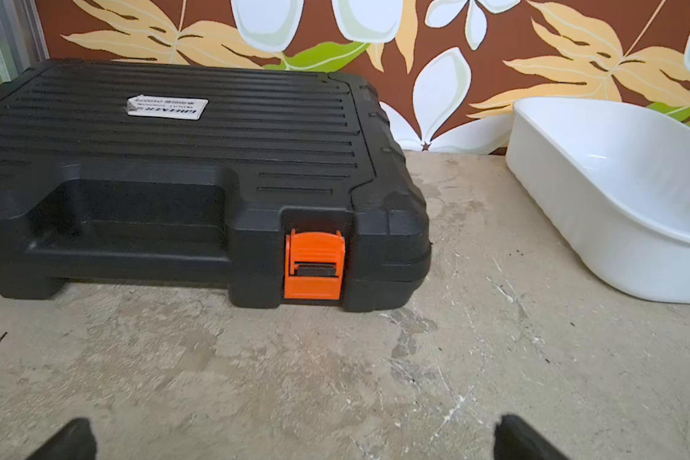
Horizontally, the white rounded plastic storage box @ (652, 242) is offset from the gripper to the right.
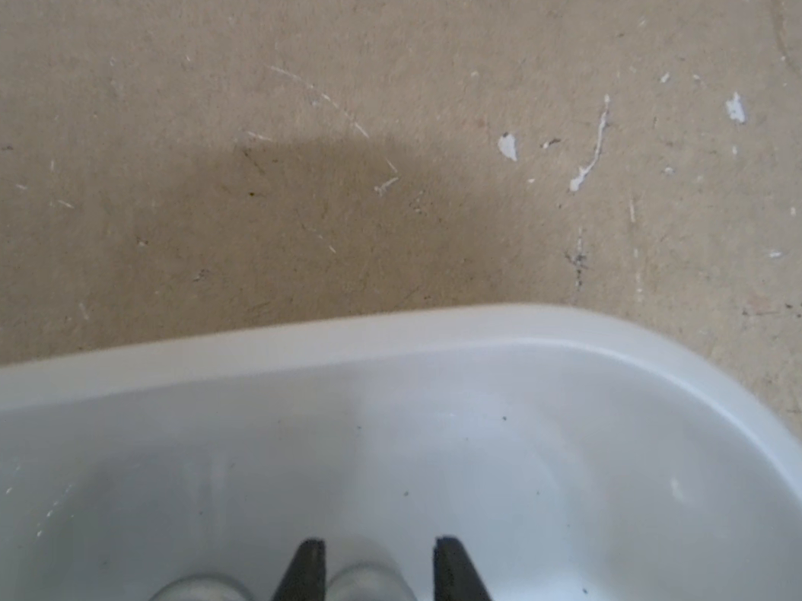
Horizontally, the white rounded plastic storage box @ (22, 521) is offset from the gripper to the left.
